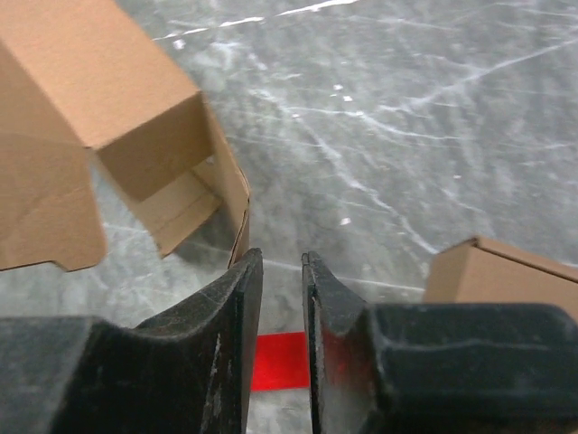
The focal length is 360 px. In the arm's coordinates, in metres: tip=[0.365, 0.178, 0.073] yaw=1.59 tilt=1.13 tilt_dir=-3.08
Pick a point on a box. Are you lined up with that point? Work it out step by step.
Box: at (480, 270)
Where the gripper would land, going straight down: (299, 269)
Offset right in the image: about 0.081 m
Offset up in the image: about -0.007 m
Image right, in the arm's axes = (cos(yaw), sin(yaw)) = (cos(1.59), sin(1.59)) = (-0.019, 1.000)
Image up, in the arm's axes = (-sin(yaw), cos(yaw)) = (-1.000, -0.019)
Move = offset right * image right + offset up * image up = 0.081 * (-0.019, 1.000) + (-0.007) * (-1.000, -0.019) = (0.005, 0.081) m
New position = tip + move = (0.365, 0.178) + (0.005, 0.081) = (0.370, 0.259) m
Length of the move = sqrt(0.005^2 + 0.081^2) = 0.081 m
Lined up (within 0.02 m)? 0.081 >= 0.02, so no
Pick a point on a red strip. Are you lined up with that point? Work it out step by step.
Red strip: at (282, 362)
Where the gripper would land, going straight down: (299, 269)
Offset right in the image: about -0.008 m
Offset up in the image: about -0.051 m
Image right, in the arm's axes = (cos(yaw), sin(yaw)) = (cos(1.59), sin(1.59)) = (-0.019, 1.000)
Image up, in the arm's axes = (-sin(yaw), cos(yaw)) = (-1.000, -0.019)
Move = offset right * image right + offset up * image up = -0.008 * (-0.019, 1.000) + (-0.051) * (-1.000, -0.019) = (0.051, -0.007) m
New position = tip + move = (0.365, 0.178) + (0.051, -0.007) = (0.416, 0.171) m
Length of the move = sqrt(0.051^2 + (-0.007)^2) = 0.051 m
Lined up (within 0.02 m)? 0.051 >= 0.02, so no
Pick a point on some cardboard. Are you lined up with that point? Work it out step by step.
Cardboard: at (91, 94)
Where the gripper would land, going straight down: (299, 269)
Offset right in the image: about -0.075 m
Offset up in the image: about 0.057 m
Image right, in the arm's axes = (cos(yaw), sin(yaw)) = (cos(1.59), sin(1.59)) = (-0.019, 1.000)
Image up, in the arm's axes = (-sin(yaw), cos(yaw)) = (-1.000, -0.019)
Move = offset right * image right + offset up * image up = -0.075 * (-0.019, 1.000) + 0.057 * (-1.000, -0.019) = (-0.056, -0.076) m
New position = tip + move = (0.365, 0.178) + (-0.056, -0.076) = (0.309, 0.102) m
Length of the move = sqrt((-0.056)^2 + (-0.076)^2) = 0.094 m
Lined up (within 0.02 m)? 0.094 >= 0.02, so no
